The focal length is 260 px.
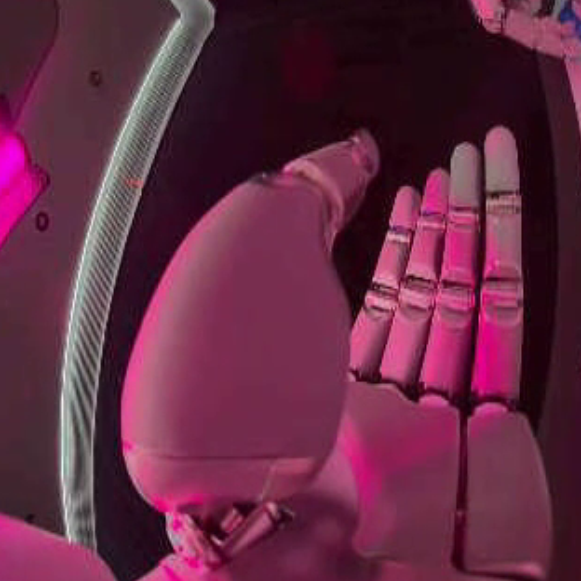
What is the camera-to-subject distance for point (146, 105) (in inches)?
41.61

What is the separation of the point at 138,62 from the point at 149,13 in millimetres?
248

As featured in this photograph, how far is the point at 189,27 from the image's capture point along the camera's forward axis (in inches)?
44.48

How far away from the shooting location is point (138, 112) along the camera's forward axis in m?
1.039

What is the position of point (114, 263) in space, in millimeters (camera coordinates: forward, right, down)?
(1070, -856, -68)

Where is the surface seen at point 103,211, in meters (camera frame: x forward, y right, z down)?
(0.998, -0.899, -0.253)

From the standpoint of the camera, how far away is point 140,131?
3.499ft

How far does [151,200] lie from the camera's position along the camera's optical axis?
107.5 cm

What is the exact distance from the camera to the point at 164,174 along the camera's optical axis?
106.9 cm

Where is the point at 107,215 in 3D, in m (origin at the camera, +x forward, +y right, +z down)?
(1.015, -0.886, -0.243)

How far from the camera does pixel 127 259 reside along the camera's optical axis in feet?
3.543

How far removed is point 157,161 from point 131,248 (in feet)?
1.234

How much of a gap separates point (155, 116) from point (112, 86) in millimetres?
269

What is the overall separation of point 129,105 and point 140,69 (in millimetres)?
175

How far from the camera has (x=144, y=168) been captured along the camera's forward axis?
1.117 m

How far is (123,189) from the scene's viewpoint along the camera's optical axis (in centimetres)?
105.7
